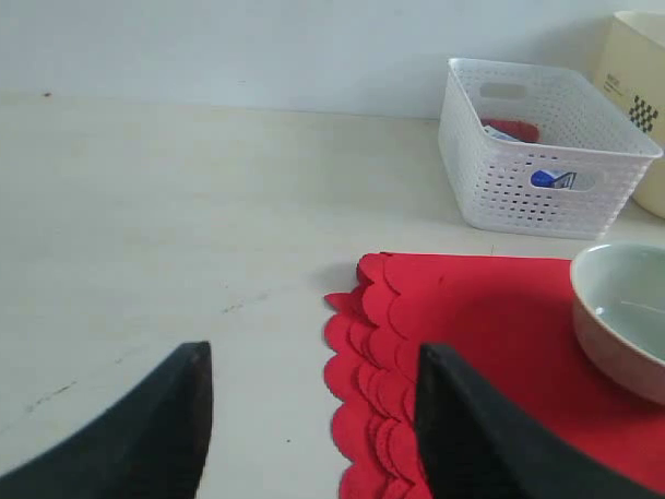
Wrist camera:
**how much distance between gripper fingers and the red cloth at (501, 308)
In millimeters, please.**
304 millimeters.

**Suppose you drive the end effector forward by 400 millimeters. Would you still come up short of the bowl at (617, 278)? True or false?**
False.

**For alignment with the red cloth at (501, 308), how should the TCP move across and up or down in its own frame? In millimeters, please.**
Right: 134 millimeters / down: 113 millimeters.

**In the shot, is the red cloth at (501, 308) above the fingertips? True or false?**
True.

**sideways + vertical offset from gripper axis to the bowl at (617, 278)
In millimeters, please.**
Right: 212 millimeters / down: 89 millimeters.

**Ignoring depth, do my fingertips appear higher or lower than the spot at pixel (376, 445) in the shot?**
Higher.

